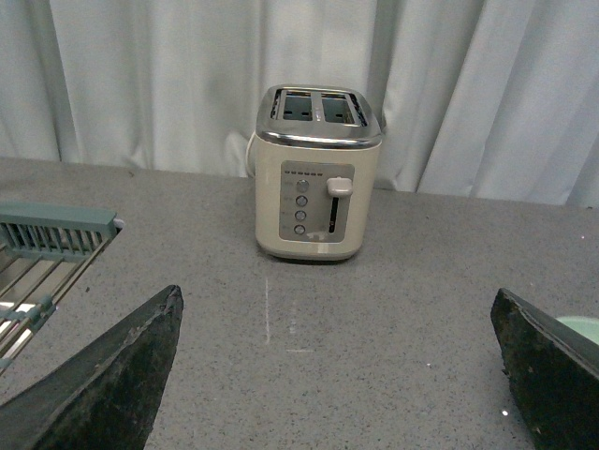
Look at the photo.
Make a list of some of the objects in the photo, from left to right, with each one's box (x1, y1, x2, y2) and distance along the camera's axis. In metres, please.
white curtain: [0, 0, 599, 206], 0.600 m
green dish rack: [0, 202, 118, 375], 0.617 m
cream toaster: [251, 85, 382, 260], 0.417 m

